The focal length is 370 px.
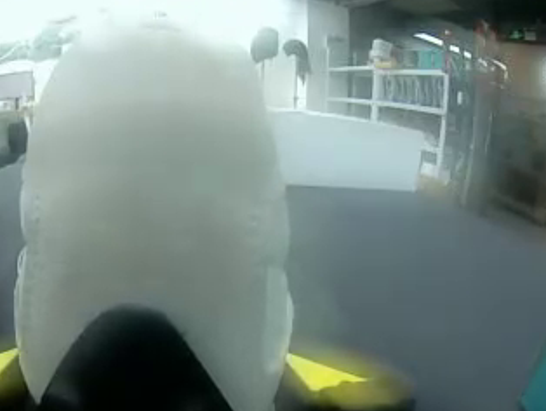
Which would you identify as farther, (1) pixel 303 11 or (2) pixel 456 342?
(1) pixel 303 11

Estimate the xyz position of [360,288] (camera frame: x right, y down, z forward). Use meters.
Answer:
(0.060, 0.052, 0.236)

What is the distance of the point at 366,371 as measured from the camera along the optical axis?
156 mm

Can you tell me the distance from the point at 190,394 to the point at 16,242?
0.233m

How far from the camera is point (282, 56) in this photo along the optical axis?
474.5 centimetres

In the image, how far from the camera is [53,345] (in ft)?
0.202

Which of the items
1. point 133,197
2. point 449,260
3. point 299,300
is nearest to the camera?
point 133,197

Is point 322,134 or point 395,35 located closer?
point 322,134

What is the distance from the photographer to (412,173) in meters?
0.585

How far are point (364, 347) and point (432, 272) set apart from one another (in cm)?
13.4

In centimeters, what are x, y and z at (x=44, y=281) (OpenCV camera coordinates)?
(-4.5, 1.5, 6.1)

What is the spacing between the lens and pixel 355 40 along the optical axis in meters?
4.951

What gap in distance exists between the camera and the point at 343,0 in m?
4.619

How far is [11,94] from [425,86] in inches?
178.60

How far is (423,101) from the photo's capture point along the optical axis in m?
3.456

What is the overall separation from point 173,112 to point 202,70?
12mm

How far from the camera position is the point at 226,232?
72 millimetres

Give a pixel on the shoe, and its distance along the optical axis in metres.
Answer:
(152, 187), 0.067 metres
